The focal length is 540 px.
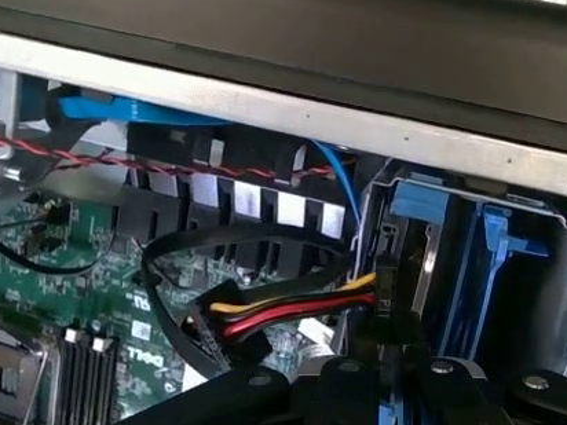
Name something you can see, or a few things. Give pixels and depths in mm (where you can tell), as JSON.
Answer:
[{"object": "disk", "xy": [427, 267], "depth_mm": 174}, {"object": "power leads", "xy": [281, 317]}]

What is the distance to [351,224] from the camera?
0.756 ft

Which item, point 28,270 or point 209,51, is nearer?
point 209,51

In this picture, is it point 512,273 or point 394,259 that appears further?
point 512,273

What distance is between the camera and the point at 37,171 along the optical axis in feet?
0.694

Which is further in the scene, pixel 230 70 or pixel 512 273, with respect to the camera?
pixel 512 273

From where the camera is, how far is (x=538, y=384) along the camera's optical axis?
101 millimetres

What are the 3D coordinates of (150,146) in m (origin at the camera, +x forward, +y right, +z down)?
(0.249, -0.059, -0.030)

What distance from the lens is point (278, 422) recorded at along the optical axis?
0.097m

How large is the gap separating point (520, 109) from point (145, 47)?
109 millimetres

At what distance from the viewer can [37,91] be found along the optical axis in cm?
20.4

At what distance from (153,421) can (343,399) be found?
0.031 metres

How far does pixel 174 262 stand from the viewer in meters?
0.358

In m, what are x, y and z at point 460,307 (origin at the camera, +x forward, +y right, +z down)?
(0.205, 0.068, 0.037)

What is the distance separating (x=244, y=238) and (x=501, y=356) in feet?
0.397

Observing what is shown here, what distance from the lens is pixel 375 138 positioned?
0.486ft

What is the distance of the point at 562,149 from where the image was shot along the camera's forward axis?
13.4 centimetres

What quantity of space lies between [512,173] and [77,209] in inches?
11.96
